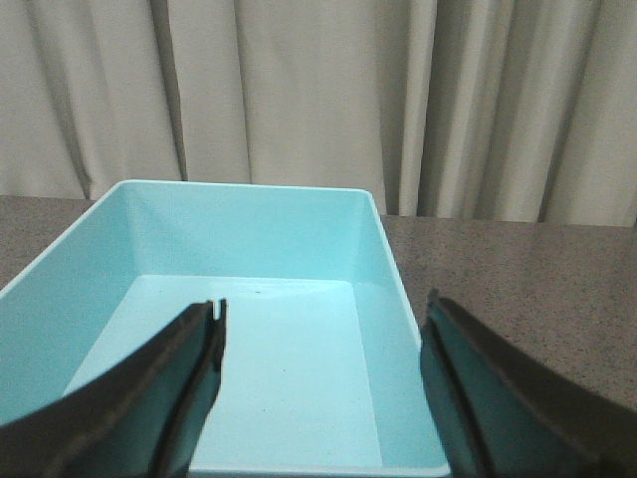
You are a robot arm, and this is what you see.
Prompt: Point (442, 253) is it farther from camera than point (543, 360)?
Response: Yep

Prompt: What's the depth of point (69, 229) in this frame in centimeters?
Response: 36.9

Prompt: Length of the straight line joining point (69, 229) and point (94, 275) in centimeters?
Response: 5.1

Prompt: Quick one: depth of point (451, 116) in centimeters?
Response: 66.5

Prompt: Tell me if point (63, 332) is beyond 20 cm from the camera.
Response: Yep

Prompt: Estimate the camera's range to point (94, 275). In centimeters, please.
Response: 40.2

Prompt: What's the depth to point (210, 111) in centimeters?
Response: 61.6

